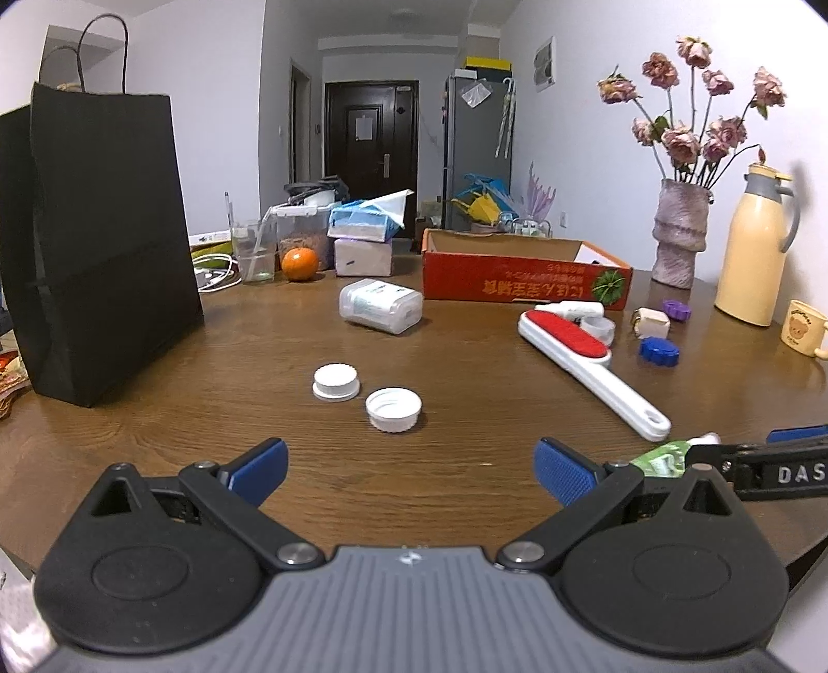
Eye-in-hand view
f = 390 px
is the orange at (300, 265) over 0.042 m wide Yes.
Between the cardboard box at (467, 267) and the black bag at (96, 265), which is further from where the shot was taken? Looks like the cardboard box.
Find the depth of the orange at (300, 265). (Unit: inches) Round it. Looks like 24 in.
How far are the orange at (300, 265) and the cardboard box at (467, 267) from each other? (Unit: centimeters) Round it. My estimate is 28 cm.
